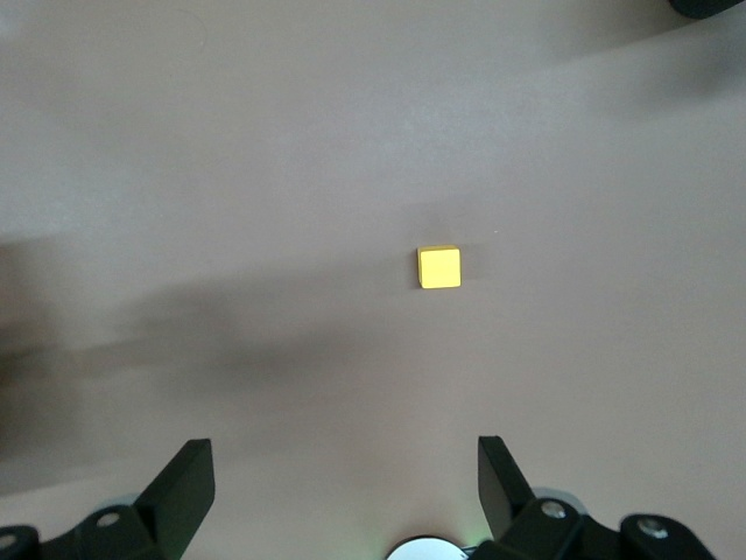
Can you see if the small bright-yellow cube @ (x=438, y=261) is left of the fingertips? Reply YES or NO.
NO
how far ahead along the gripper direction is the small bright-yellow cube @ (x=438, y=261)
That'd be 0.424 m.
